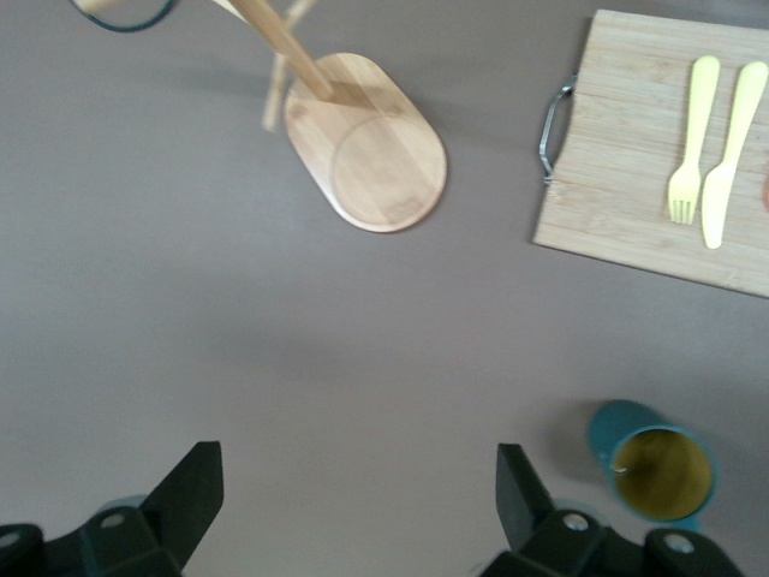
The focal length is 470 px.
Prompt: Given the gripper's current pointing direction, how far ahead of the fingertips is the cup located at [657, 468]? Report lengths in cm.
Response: 26.9 centimeters

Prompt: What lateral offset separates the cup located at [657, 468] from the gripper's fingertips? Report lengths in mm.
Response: 268 millimeters to the right

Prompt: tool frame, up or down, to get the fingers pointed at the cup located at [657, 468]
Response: down

